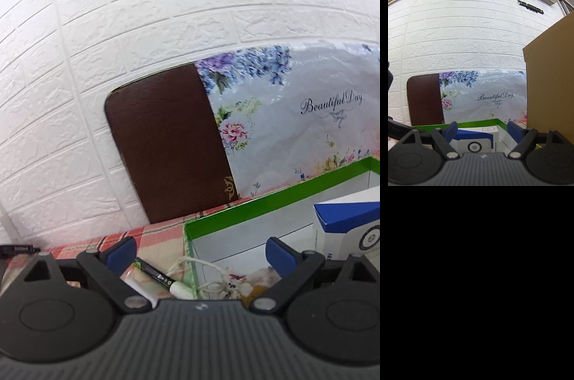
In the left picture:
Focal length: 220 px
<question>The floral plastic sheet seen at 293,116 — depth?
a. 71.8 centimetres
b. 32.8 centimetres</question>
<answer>b</answer>
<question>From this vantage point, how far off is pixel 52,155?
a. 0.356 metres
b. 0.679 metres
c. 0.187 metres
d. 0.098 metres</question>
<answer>a</answer>
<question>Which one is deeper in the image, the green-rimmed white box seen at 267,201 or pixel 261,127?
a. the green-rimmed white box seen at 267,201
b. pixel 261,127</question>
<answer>b</answer>
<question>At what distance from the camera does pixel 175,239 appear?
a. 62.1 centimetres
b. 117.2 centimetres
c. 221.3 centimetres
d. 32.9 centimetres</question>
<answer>d</answer>
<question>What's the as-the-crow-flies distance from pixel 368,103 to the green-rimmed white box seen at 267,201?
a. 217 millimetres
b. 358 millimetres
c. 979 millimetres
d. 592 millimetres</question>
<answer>b</answer>
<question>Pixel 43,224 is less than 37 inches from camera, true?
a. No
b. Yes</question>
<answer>b</answer>
